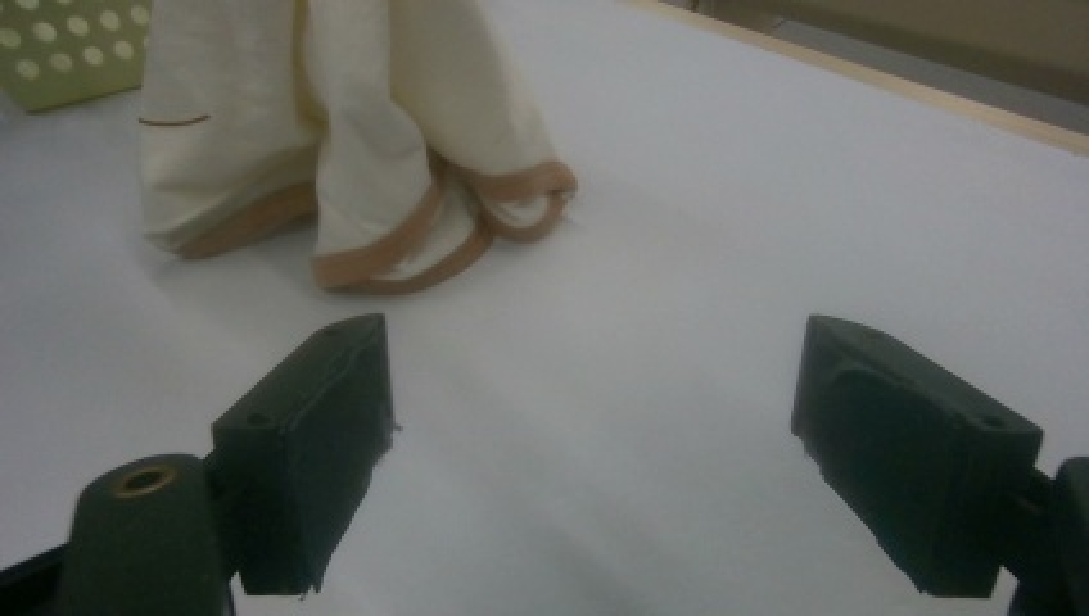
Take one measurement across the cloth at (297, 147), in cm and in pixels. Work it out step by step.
Real size ≈ 14.7 cm
Endpoints: (142, 147), (553, 147)
Apparent size = 553 − 142 = 411 px
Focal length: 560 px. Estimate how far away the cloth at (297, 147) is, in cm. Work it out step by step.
Distance = focal length × real size / apparent size = 560 × 14.7 / 411 = 20.0 cm
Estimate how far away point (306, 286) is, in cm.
21.7
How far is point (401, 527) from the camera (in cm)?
15.2
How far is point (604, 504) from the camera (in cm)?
16.0
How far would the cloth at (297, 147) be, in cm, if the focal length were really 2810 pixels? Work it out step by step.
Distance = focal length × real size / apparent size = 2810 × 14.7 / 411 = 100.5 cm
